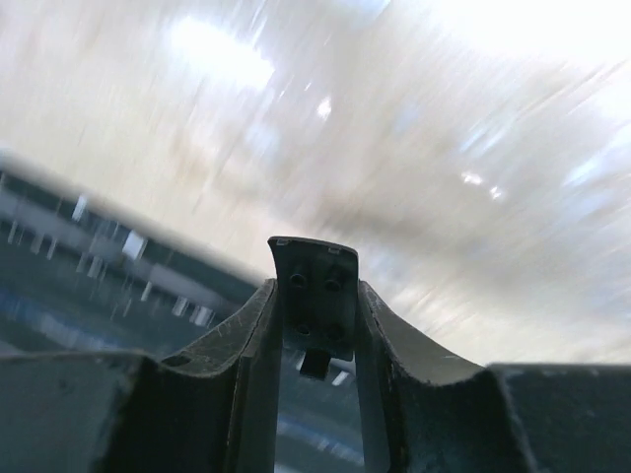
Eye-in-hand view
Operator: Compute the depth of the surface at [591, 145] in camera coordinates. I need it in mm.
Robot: 148
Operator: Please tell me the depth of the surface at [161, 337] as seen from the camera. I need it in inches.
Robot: 9
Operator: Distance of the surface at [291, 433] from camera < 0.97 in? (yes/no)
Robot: No.
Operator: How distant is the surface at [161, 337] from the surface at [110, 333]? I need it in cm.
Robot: 4
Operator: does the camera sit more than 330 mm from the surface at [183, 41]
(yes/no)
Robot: No.
